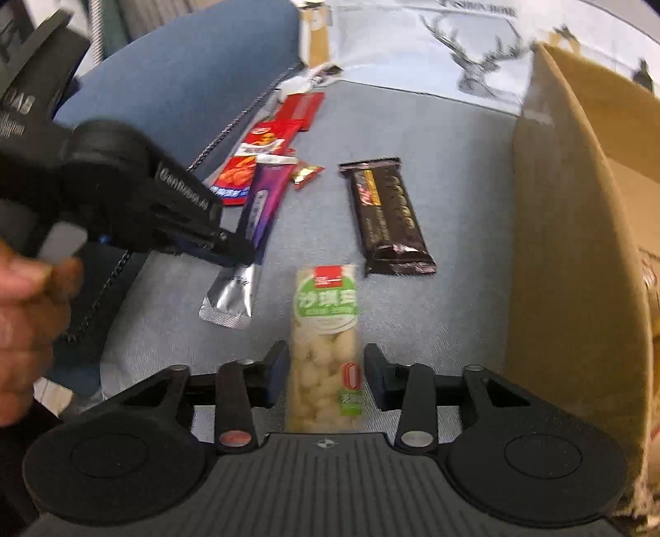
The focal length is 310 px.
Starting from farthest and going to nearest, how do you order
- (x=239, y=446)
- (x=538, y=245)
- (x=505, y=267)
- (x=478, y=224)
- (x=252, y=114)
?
(x=252, y=114) → (x=478, y=224) → (x=505, y=267) → (x=538, y=245) → (x=239, y=446)

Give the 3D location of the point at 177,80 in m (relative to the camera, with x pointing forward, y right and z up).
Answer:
(0.215, -0.137, 0.181)

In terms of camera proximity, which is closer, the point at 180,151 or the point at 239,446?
the point at 239,446

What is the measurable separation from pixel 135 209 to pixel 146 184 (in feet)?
0.09

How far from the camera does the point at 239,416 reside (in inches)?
2.57

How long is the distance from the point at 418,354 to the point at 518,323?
69 millimetres

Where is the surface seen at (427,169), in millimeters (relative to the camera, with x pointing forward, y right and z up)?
(266, 94, 102)

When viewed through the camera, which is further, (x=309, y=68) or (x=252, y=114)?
(x=309, y=68)

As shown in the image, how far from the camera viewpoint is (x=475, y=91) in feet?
1.12

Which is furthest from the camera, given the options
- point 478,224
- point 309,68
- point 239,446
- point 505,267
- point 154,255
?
point 309,68

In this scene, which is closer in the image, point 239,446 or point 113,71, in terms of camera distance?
point 239,446

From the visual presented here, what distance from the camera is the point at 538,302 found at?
144mm

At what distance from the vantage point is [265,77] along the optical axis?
1.089 ft

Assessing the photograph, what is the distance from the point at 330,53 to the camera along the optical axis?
415mm

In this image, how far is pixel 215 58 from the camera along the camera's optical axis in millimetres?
249

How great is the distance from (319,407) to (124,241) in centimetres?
16.0

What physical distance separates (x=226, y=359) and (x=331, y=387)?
106 millimetres

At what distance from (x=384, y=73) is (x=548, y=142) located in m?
0.33

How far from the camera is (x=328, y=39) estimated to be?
15.52 inches

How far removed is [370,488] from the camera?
4.4 cm

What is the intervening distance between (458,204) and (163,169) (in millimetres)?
221

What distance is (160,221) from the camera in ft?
0.47

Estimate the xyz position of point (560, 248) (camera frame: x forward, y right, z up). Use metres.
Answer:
(0.126, 0.122, 0.016)
